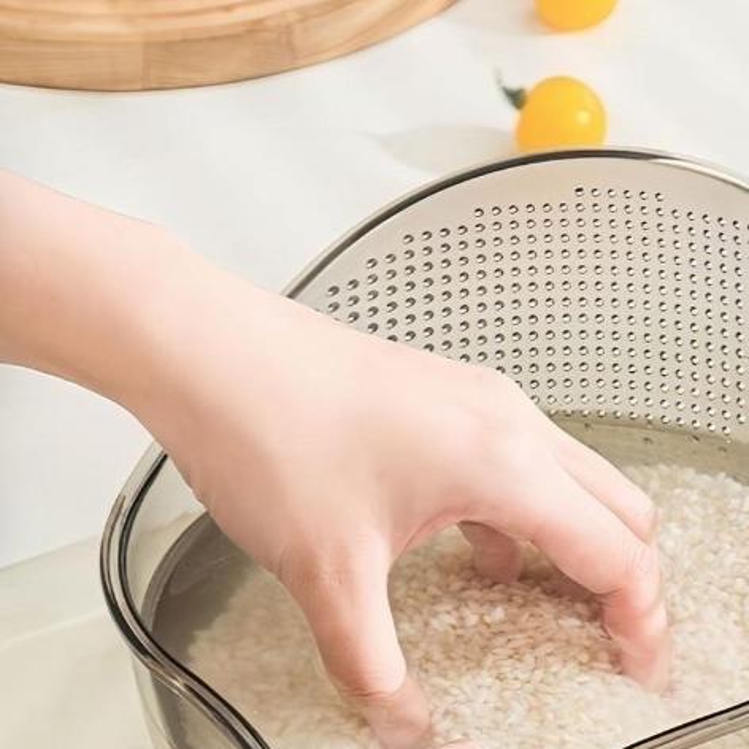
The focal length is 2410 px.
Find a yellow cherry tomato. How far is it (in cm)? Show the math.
Pixel: (559, 115)
Opposite edges: (510, 100), (605, 118)
Size in pixels = sqrt((605 - 510)^2 + (118 - 100)^2) = 97 px
Physical size: about 3.1 cm
Distance from the camera = focal length * physical size / size in pixels = 2410 * 3.1 / 97 = 77.0 cm
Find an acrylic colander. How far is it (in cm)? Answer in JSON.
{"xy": [656, 365], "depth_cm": 68.8}
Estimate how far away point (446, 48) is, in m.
0.83
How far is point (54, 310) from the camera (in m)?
0.59
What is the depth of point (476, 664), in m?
0.61
